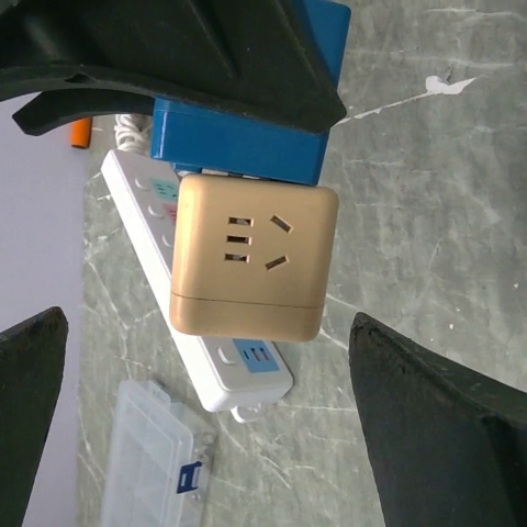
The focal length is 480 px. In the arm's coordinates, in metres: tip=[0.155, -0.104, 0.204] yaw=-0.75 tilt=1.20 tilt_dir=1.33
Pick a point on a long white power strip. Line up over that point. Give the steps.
Long white power strip: pixel (239, 373)
Going straight down, the gripper lands at: (276, 319)
Gap right in the picture ≈ -0.155 m
Gap up in the picture ≈ -0.050 m
Picture right, in the arm's axes = (cos(yaw), sin(yaw)) = (cos(-0.75), sin(-0.75)) = (0.732, -0.682)
Picture up, in the arm's axes = (-sin(yaw), cos(yaw)) = (0.682, 0.732)
Move = gap right · picture right + gap up · picture up = -0.155 · (0.732, -0.682) + (-0.050) · (0.682, 0.732) = (-0.148, 0.069) m
New position = tip + move = (0.155, -0.104) + (-0.148, 0.069) = (0.007, -0.035) m
Distance to move = √((-0.148)² + 0.069²) = 0.163 m
Lined up already (within 0.02 m)? 0.163 ≥ 0.02, so no
